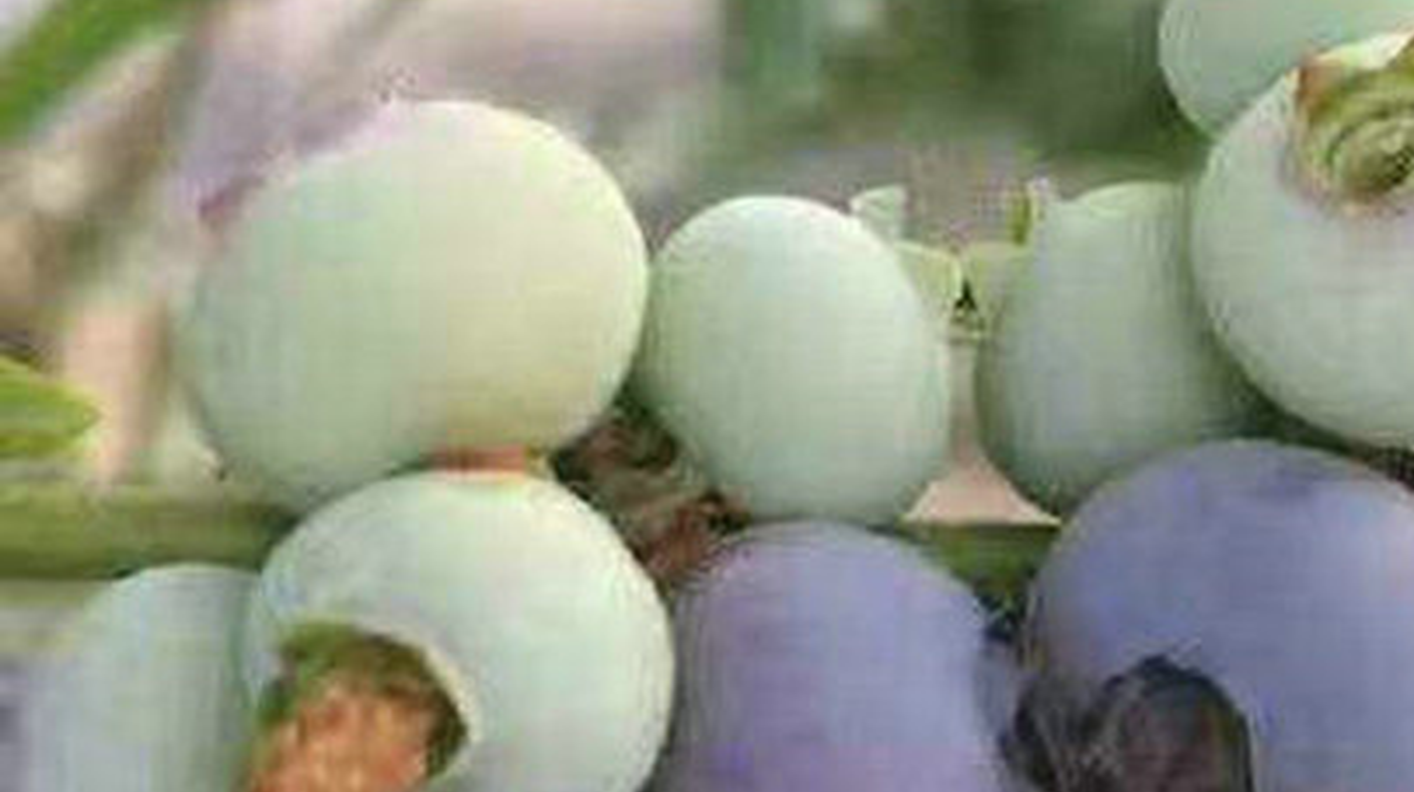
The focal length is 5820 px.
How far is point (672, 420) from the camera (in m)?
0.19
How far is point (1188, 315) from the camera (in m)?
0.19
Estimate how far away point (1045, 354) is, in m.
0.19
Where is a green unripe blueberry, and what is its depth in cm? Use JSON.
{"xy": [413, 301], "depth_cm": 17.6}
